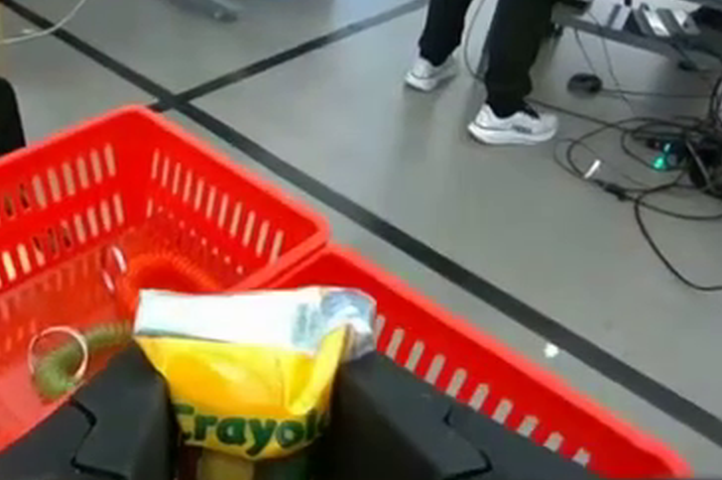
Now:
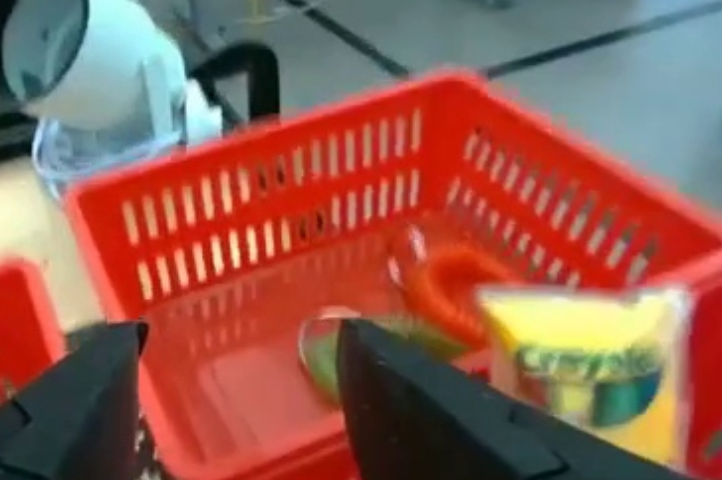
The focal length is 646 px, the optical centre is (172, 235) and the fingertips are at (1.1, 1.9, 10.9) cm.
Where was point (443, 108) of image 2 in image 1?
[127, 138]
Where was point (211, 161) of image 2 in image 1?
out of view
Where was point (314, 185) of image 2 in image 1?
[26, 218]
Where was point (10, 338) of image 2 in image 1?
out of view
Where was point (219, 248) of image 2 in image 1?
out of view
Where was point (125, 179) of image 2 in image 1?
out of view
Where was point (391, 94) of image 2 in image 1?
[82, 129]
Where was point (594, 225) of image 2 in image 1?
[244, 223]
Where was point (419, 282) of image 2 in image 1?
[123, 291]
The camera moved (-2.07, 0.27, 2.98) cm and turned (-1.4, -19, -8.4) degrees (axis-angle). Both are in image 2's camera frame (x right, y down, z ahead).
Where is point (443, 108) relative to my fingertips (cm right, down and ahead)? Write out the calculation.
Match in image 1: (127, 138)
Lens distortion: small
Corrected for the turn = (127, 138) rotated by (1.4, 19, 8.4) degrees = (362, 128)
Parallax in x = 362 - 443 = -81 px
Pixels from centre = 362 - 172 = 190 px
Depth = (focal length * move right - pixels from centre * move ahead) / parallax = (646 * (-2.07) - 190 * 2.98) / (-81) = (-1337.22 - 566.2) / (-81) = -1903.42 / (-81) = 23.5 cm
Right of the camera = (x - centre x) * depth / focal length = (443 - 172) * 23.5 / 646 = 9.9 cm
Down from the camera = (y - centre y) * depth / focal length = (108 - 235) * 23.5 / 646 = -4.6 cm
From the fingertips = (right, down, depth) - fingertips = (9.9, -4.6, 23.5) - (1.1, 1.9, 10.9) = (8.8, -6.5, 12.6) cm
Would the fingertips close on that exact spot? no
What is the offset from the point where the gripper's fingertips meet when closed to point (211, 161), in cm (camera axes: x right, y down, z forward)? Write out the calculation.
Match in image 1: out of view, so can't triangulate
Estimated depth ≈ 21.5 cm
Right of the camera = (x - centre x) * depth / focal length = (211 - 172) * 21.5 / 646 = 1.3 cm
Down from the camera = (y - centre y) * depth / focal length = (161 - 235) * 21.5 / 646 = -2.5 cm
From the fingertips = (right, down, depth) - fingertips = (1.3, -2.5, 21.5) - (1.1, 1.9, 10.9) = (0.2, -4.4, 10.6) cm
Would the fingertips close on that exact spot? no
